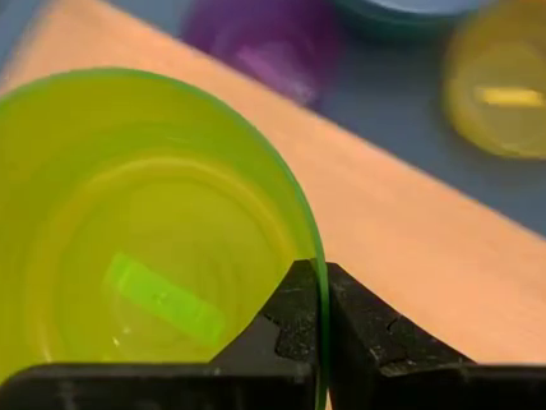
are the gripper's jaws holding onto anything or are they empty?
they're closed around the rim of the green container.
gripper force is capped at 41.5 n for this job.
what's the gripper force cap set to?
it's set to 41.5 n.
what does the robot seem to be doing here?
picking up or moving a container
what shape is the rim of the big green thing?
round
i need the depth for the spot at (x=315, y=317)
7.6 centimetres
